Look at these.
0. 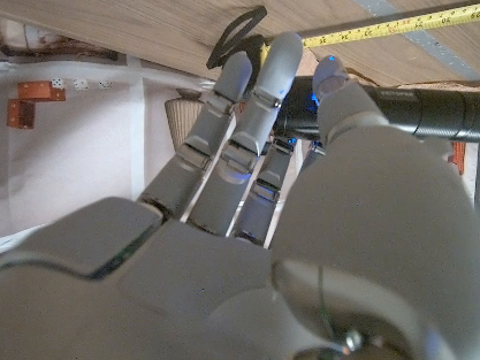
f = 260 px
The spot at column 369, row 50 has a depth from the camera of 32.6 cm.
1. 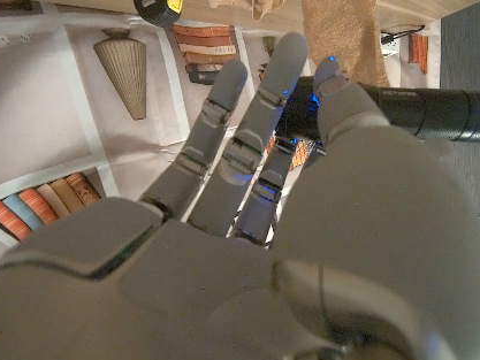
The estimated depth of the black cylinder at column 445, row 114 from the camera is 12.2 cm.
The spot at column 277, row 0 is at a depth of 42.0 cm.
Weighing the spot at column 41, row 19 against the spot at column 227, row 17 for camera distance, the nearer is the spot at column 41, row 19.
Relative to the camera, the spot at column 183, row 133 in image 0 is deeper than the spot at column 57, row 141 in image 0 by 7.4 cm.
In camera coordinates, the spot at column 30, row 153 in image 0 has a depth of 34.0 cm.
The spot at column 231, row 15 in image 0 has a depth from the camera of 28.5 cm.
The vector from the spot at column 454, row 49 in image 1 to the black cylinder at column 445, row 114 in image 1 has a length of 201.3 cm.
